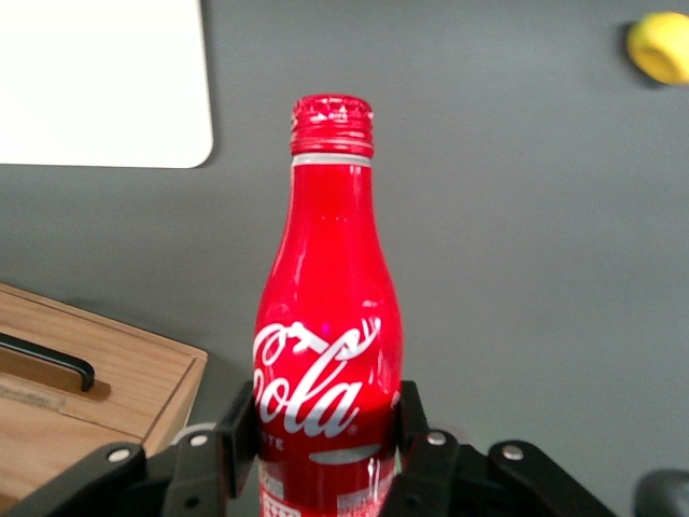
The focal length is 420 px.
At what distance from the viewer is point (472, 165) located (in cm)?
49.1

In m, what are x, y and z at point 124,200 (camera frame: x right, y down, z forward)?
(-0.277, -0.072, 0.508)

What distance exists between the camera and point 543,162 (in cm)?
49.0

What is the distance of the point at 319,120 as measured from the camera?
0.127 m

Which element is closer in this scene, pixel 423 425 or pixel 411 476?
pixel 411 476

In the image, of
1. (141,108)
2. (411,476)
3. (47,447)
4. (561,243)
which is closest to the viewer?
(411,476)

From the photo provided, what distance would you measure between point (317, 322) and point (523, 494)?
0.214 ft

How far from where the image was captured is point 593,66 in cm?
45.1

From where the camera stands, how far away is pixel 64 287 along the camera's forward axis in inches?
21.77

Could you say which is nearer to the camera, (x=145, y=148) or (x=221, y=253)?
(x=145, y=148)

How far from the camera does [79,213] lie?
514 mm

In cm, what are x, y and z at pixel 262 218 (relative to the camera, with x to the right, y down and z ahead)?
(-10.8, -5.1, 51.6)

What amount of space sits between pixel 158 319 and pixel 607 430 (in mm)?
703

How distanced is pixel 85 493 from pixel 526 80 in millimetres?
511

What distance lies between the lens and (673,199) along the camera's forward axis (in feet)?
1.666

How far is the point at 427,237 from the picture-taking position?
0.525 meters

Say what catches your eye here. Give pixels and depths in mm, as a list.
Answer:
- bottle (329, 313): 121 mm

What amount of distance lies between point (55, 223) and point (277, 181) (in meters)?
0.290
